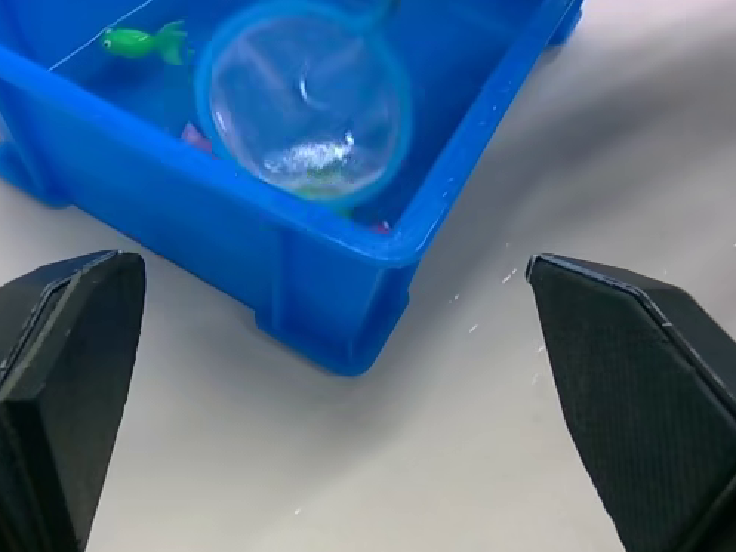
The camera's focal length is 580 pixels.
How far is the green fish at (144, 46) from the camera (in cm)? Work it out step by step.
True size: about 3.4 cm
Endpoints: (107, 50), (184, 42)
Size in the image = sqrt((184 - 107)^2 + (50 - 42)^2) = 77 px
Distance = focal length * true size / size in the image = 580 * 3.4 / 77 = 25.6 cm
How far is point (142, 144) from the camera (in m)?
0.167
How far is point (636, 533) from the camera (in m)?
0.070
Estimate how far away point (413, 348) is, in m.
0.227
